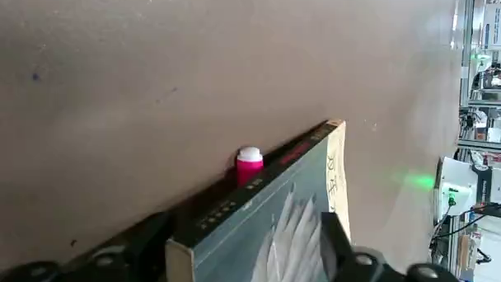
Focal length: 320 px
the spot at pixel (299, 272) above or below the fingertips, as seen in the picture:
below
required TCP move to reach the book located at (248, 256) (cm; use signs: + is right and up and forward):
0.0, -1.5, -0.6
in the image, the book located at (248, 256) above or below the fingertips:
below
